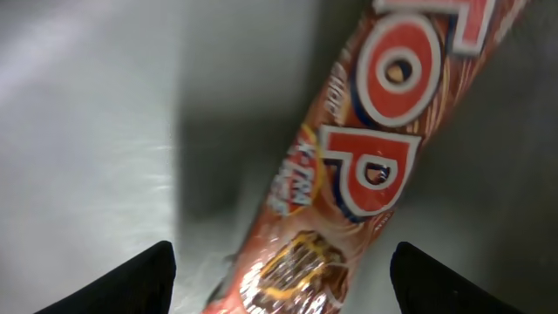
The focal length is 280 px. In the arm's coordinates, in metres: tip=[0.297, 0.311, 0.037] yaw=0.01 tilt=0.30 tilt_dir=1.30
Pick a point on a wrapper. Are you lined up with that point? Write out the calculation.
Wrapper: pixel (421, 44)
Where the gripper would land: (278, 257)
Gap right in the image ≈ 0.042 m
Gap up in the image ≈ 0.069 m
Image right, in the arm's axes = (cos(yaw), sin(yaw)) = (cos(0.01), sin(0.01)) = (1.000, 0.010)
Image up, in the arm's axes = (-sin(yaw), cos(yaw)) = (-0.010, 1.000)
Move = gap right * image right + gap up * image up = 0.042 * (1.000, 0.010) + 0.069 * (-0.010, 1.000) = (0.041, 0.069) m
Goal = tip + move = (0.297, 0.311) + (0.041, 0.069) = (0.338, 0.380) m
Distance to move = sqrt(0.041^2 + 0.069^2) = 0.080 m
Lined up (within 0.02 m)? 0.080 >= 0.02, so no
